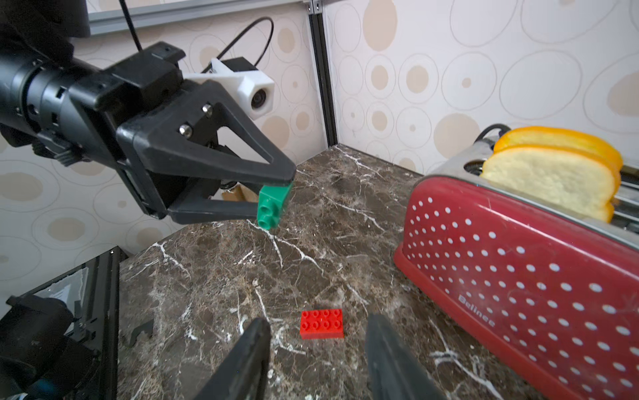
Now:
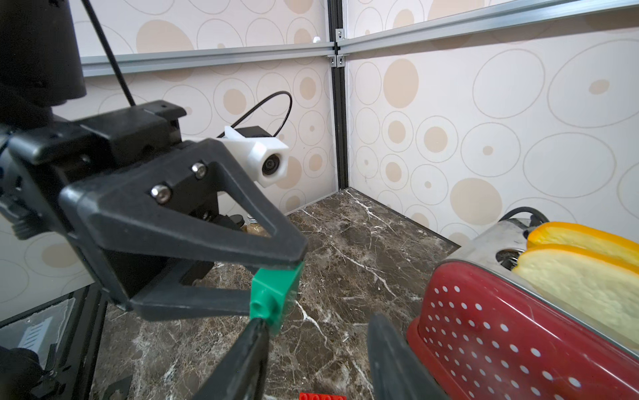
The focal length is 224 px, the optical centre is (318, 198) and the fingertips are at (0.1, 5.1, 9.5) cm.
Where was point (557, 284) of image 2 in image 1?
[514, 180]
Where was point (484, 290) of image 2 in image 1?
[451, 194]
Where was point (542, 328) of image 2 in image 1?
[496, 213]
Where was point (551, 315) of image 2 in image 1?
[504, 201]
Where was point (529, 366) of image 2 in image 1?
[487, 249]
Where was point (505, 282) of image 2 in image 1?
[469, 183]
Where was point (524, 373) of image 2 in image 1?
[484, 256]
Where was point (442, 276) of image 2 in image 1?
[418, 193]
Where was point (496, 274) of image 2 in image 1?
[462, 179]
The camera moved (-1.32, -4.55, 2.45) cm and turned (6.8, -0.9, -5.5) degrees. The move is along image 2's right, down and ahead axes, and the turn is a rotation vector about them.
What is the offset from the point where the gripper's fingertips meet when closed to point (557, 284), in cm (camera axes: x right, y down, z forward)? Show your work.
In image 1: (514, 180)
Lens distortion: small, but non-square pixels can throw off triangulation
Depth by eye ≈ 21.2 cm
Right of the camera ≈ 22.7 cm
Down from the camera ≈ 7.6 cm
Offset = (right, down, depth) − fingertips = (22.7, 7.6, 21.2) − (0.1, 5.1, 9.5) = (22.6, 2.5, 11.7) cm
Between the fingers? no
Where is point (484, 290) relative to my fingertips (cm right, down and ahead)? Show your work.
In image 1: (451, 194)
Lens distortion: small, but non-square pixels can throw off triangulation
Depth by eye ≈ 22.3 cm
Right of the camera ≈ 16.5 cm
Down from the camera ≈ 8.5 cm
Offset = (right, down, depth) − fingertips = (16.5, 8.5, 22.3) − (0.1, 5.1, 9.5) = (16.4, 3.4, 12.8) cm
Between the fingers? no
